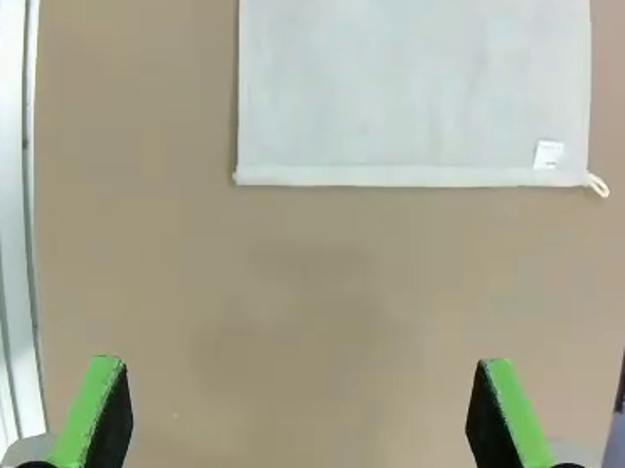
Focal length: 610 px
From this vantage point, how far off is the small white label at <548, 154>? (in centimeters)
About 54.1 centimeters

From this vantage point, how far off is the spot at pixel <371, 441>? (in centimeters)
About 51.7 centimeters

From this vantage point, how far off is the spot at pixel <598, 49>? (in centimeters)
About 55.2 centimeters

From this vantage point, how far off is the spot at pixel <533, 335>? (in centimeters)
About 56.9 centimeters

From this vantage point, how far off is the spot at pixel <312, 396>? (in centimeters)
About 48.7 centimeters

